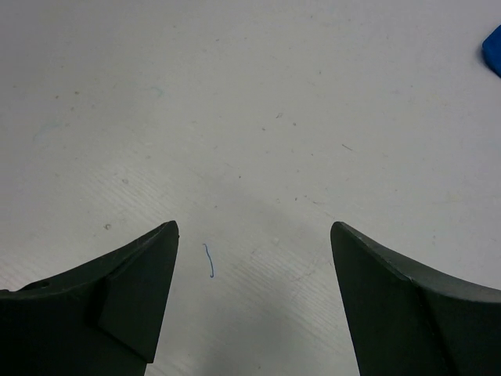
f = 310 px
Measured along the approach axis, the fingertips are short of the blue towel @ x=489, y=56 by 22 centimeters.
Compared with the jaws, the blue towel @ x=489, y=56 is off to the right.
